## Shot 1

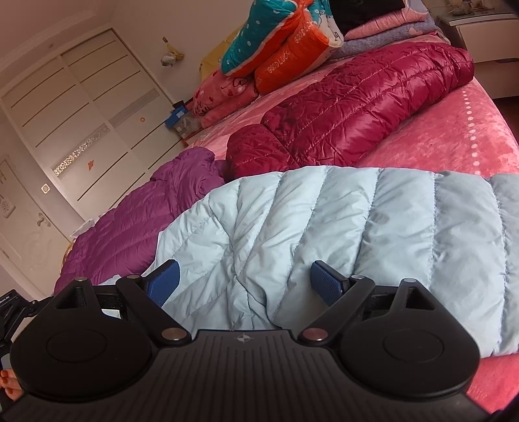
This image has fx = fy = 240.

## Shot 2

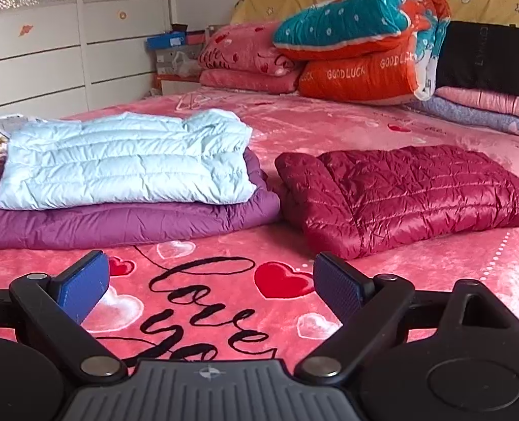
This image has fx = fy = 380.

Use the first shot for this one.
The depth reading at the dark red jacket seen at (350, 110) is 9.7 inches.
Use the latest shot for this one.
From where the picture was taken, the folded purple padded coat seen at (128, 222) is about 21.3 inches away.
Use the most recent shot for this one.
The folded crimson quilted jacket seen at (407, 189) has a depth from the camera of 20.5 inches.
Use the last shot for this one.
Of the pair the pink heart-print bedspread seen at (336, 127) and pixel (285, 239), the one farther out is the pink heart-print bedspread seen at (336, 127).
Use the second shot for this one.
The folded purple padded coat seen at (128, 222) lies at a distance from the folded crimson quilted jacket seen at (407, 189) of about 16.5 inches.
